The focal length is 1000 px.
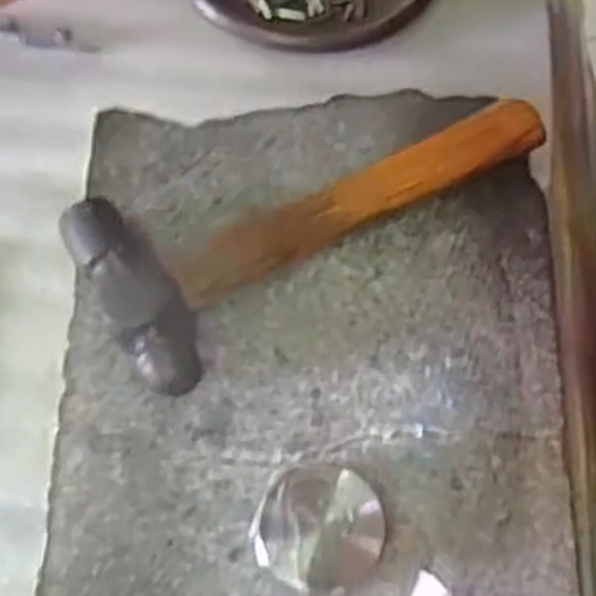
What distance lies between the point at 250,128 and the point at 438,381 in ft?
0.345

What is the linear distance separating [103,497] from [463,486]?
0.103m

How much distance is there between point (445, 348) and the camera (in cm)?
30.7

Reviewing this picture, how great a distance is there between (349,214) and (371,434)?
0.068 m

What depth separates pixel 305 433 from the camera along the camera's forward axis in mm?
295

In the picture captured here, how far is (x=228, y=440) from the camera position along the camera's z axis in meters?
0.292

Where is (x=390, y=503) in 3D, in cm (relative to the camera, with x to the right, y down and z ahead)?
(2.7, 6.0, 28.9)

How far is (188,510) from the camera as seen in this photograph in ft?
0.930

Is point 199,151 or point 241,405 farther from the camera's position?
point 199,151

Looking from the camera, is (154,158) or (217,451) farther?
(154,158)

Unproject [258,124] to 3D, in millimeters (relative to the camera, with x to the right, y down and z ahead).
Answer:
(-13, -58, 334)

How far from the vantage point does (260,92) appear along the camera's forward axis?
1.327ft

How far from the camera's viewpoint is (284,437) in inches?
11.57

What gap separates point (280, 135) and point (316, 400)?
9.2 centimetres

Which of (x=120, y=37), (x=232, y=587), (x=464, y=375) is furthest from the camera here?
(x=120, y=37)

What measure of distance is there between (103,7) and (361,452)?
0.228 meters

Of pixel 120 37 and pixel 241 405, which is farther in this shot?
pixel 120 37

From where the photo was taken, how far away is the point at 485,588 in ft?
0.915

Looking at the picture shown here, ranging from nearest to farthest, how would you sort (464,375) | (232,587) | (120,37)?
(232,587)
(464,375)
(120,37)

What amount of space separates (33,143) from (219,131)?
0.314 ft

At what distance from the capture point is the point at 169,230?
0.315 metres

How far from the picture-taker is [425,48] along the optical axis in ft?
1.340

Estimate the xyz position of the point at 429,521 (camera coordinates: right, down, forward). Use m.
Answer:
(0.038, 0.064, 0.287)
